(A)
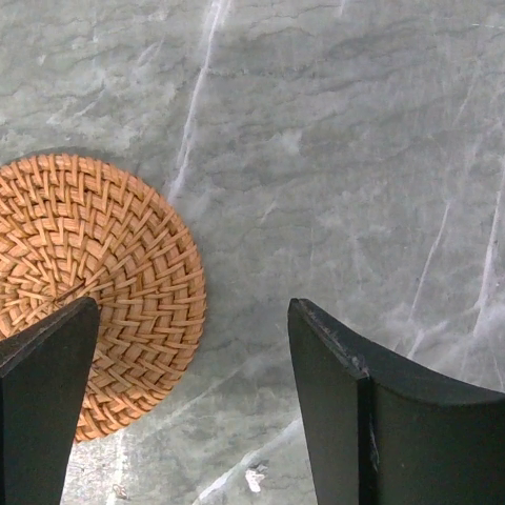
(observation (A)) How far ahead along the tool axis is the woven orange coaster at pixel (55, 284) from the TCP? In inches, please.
0.3

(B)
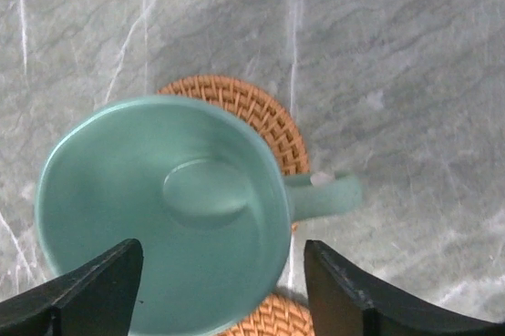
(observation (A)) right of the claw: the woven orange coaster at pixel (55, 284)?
No.

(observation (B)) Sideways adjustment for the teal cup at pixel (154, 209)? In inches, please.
left: 1.3

